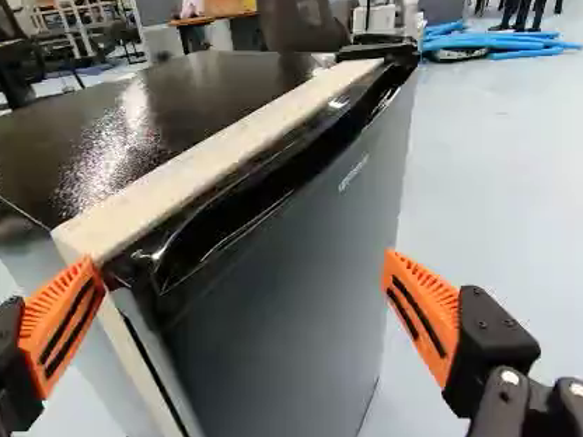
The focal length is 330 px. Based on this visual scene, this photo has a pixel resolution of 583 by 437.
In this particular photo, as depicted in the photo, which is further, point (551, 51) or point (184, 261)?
point (551, 51)

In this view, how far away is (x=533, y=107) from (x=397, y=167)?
2.380 metres

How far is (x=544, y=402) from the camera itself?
0.387ft

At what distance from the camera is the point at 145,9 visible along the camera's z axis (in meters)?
2.717

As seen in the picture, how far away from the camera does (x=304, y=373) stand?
406 mm

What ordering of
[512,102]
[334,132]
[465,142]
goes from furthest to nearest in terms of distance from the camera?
1. [512,102]
2. [465,142]
3. [334,132]

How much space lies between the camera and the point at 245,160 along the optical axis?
24.3cm

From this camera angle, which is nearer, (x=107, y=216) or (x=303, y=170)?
(x=107, y=216)

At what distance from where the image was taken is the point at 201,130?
28.9 cm

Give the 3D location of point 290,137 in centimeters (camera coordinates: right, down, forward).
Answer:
(-0.1, -6.8, 27.7)

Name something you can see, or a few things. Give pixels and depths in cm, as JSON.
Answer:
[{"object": "pale strip", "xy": [196, 188], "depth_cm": 21.1}]

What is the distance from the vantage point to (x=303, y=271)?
317 millimetres

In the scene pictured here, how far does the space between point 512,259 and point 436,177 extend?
0.566m

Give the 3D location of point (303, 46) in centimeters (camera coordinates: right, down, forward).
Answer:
(5.5, -80.7, 151.8)

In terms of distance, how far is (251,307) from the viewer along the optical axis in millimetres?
257

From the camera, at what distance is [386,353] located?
3.242ft

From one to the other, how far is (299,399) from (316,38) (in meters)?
1.552

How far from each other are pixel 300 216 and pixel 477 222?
53.00 inches
